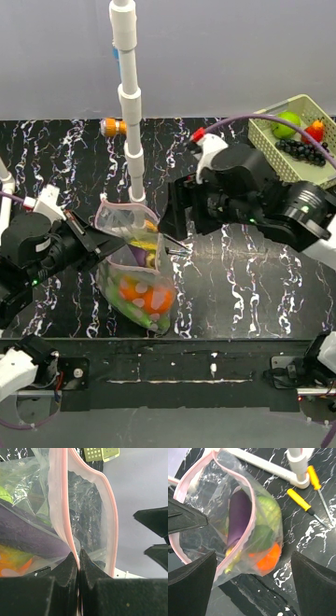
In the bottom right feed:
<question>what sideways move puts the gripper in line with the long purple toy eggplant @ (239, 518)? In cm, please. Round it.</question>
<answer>2 cm left.</answer>
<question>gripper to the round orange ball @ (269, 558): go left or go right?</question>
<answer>Right.</answer>
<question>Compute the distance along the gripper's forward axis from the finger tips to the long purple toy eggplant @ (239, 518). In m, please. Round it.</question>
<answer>Around 0.10 m.</answer>
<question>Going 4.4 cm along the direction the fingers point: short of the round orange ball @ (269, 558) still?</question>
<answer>Yep.</answer>
